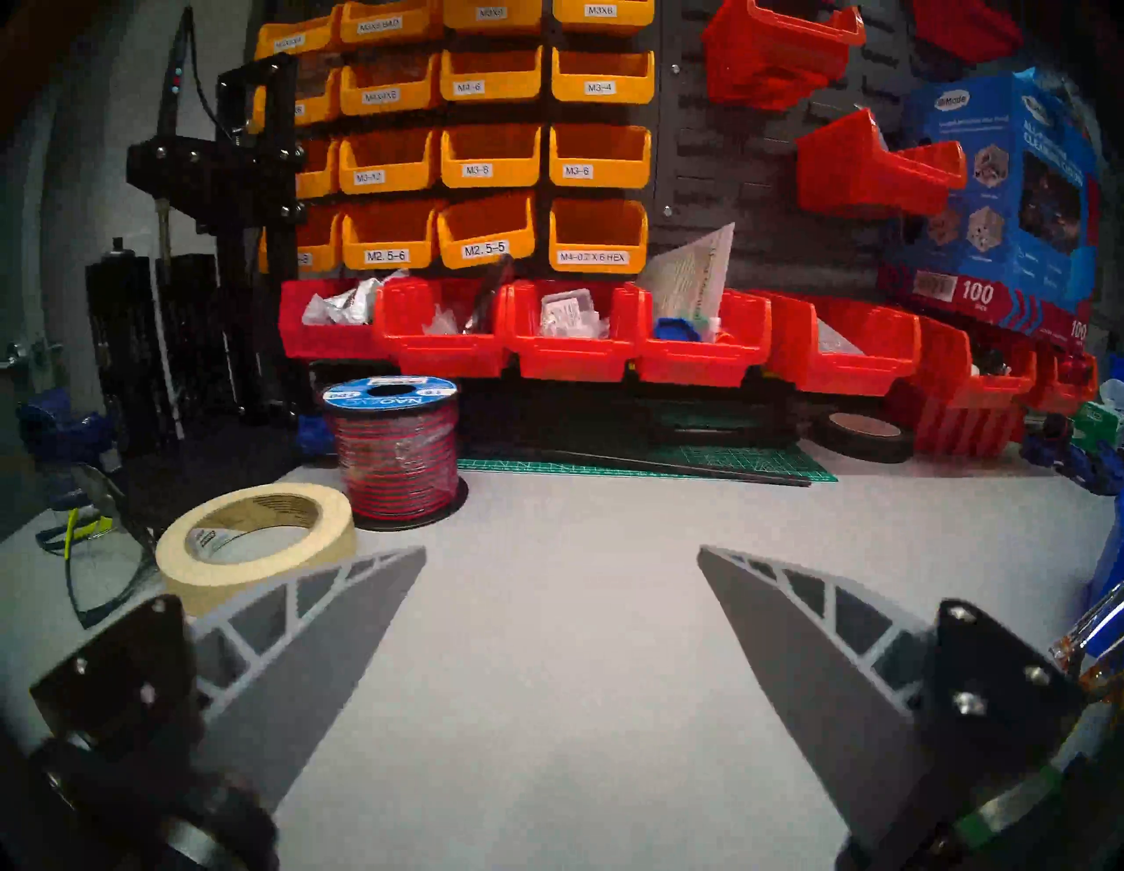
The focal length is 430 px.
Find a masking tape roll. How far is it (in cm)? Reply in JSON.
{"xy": [204, 585], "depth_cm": 18.2}
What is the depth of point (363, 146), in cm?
38.8
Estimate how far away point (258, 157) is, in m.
0.30
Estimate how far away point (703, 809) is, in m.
0.13
